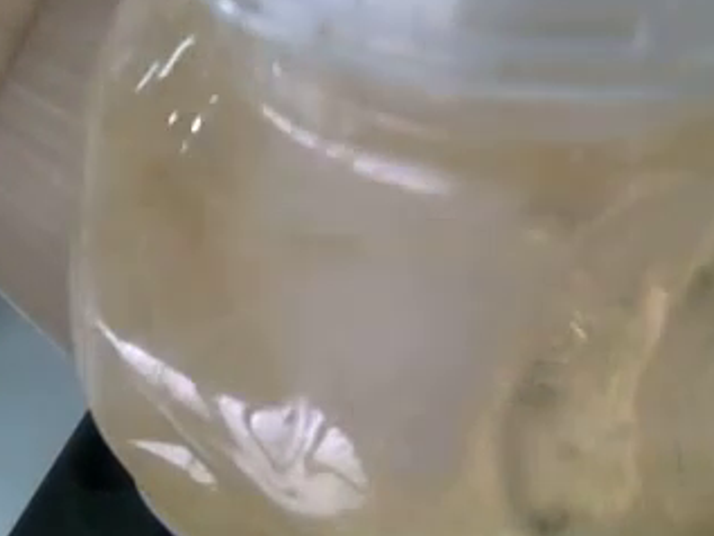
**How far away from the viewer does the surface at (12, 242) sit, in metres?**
0.51 m from the camera.

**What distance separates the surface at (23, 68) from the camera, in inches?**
Approximately 22 in.

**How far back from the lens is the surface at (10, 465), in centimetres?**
That's 158 cm.

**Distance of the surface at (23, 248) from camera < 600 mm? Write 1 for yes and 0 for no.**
1

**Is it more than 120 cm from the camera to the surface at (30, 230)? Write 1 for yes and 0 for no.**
0

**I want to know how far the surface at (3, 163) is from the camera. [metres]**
Roughly 0.55 m.

